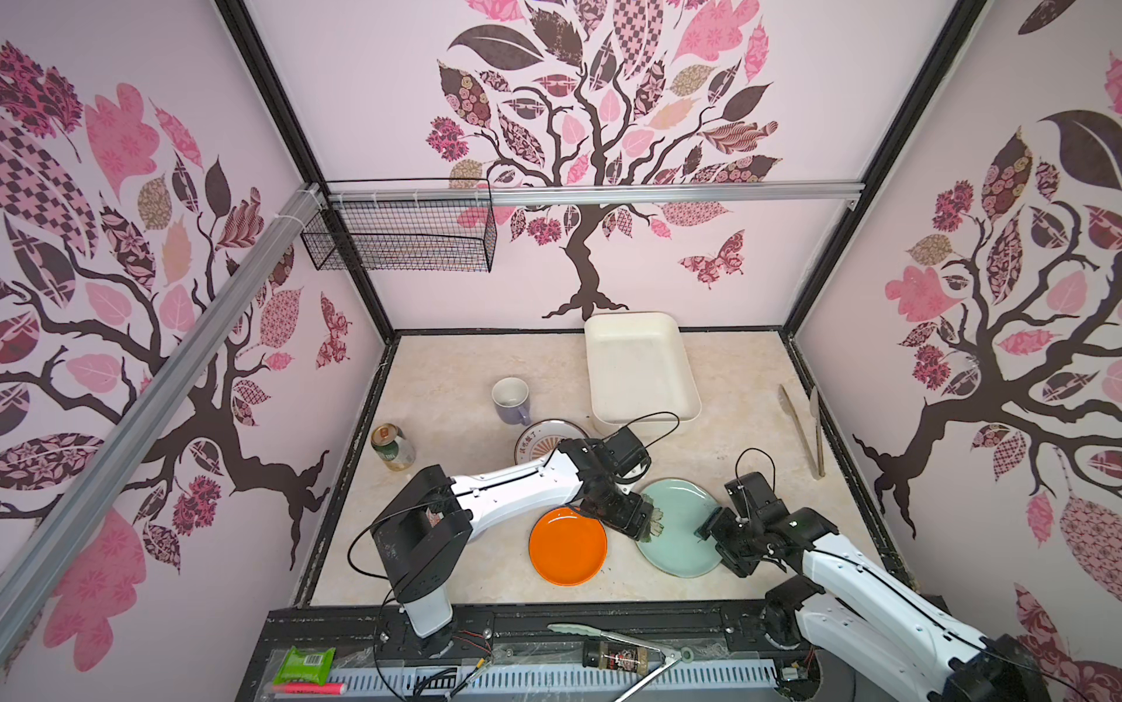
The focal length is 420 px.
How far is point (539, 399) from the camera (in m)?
1.096
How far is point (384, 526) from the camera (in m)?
0.479
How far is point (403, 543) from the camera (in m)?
0.464
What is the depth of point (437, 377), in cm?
114.3
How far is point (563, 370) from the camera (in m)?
1.141
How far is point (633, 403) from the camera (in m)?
1.061
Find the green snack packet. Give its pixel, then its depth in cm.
(298, 664), 70.9 cm
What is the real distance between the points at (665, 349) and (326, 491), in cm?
91.7
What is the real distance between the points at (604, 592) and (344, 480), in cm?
64.8
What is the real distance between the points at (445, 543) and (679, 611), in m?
0.555
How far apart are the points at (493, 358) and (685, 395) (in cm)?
52.4
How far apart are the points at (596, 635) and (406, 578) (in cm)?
45.4
